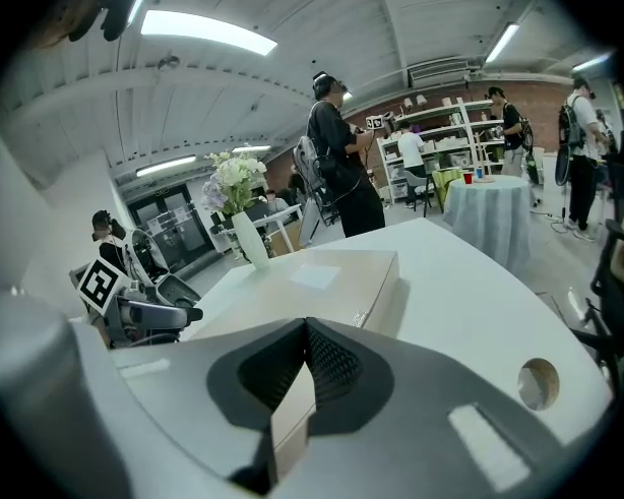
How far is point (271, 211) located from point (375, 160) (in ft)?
9.738

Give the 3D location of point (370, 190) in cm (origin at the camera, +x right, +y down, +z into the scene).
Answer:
(34.9, -34.9, 85.0)

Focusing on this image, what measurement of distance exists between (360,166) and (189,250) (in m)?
5.088

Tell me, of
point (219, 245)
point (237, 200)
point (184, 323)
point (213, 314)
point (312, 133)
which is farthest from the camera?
point (219, 245)

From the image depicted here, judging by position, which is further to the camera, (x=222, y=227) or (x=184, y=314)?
(x=222, y=227)

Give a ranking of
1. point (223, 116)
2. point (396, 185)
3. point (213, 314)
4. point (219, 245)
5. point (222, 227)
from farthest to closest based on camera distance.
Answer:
1. point (219, 245)
2. point (222, 227)
3. point (396, 185)
4. point (223, 116)
5. point (213, 314)

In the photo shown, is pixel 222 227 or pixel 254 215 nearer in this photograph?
pixel 254 215

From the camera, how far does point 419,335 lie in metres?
0.161

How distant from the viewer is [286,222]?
300.1 cm

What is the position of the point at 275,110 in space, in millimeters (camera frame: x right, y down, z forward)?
(-774, -3045, 2600)

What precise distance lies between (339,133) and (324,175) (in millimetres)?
247

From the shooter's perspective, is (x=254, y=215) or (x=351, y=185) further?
(x=254, y=215)

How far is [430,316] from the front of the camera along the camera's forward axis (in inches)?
6.93

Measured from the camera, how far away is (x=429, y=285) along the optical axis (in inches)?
8.83

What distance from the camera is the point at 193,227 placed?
402.5 cm

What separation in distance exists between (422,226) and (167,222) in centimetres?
551.1

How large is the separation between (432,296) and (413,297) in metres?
0.031

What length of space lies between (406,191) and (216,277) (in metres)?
4.507

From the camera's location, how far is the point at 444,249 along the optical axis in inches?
11.10

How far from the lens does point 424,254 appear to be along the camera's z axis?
0.981 feet

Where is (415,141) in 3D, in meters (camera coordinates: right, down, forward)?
(1.870, -1.918, 2.116)

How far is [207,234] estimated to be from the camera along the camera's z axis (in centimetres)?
435.9

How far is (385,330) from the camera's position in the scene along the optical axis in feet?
0.627
